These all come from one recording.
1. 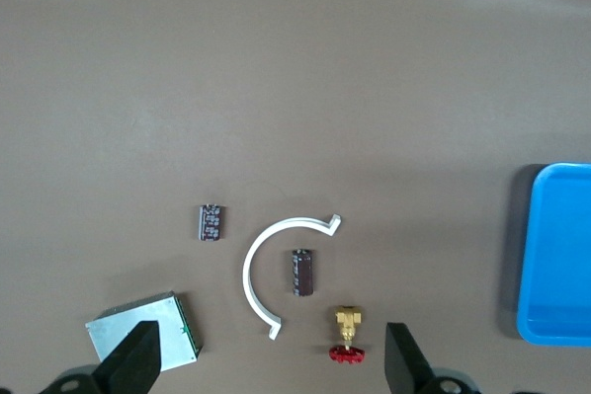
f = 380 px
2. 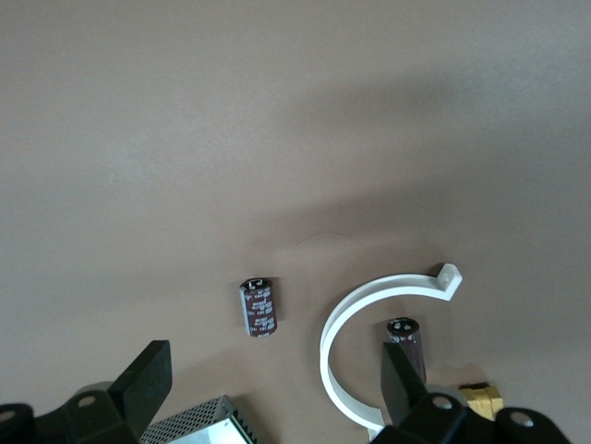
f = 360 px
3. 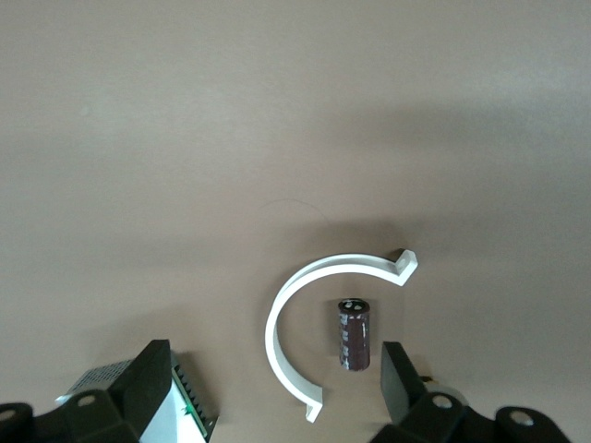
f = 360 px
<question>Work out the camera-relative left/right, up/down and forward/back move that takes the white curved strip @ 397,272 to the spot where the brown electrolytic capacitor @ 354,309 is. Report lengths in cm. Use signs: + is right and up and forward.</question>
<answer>[-3.6, -3.5, 1.4]</answer>
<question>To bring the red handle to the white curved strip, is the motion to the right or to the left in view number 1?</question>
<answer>left</answer>
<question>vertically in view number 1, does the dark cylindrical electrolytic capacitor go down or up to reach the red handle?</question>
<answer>down</answer>
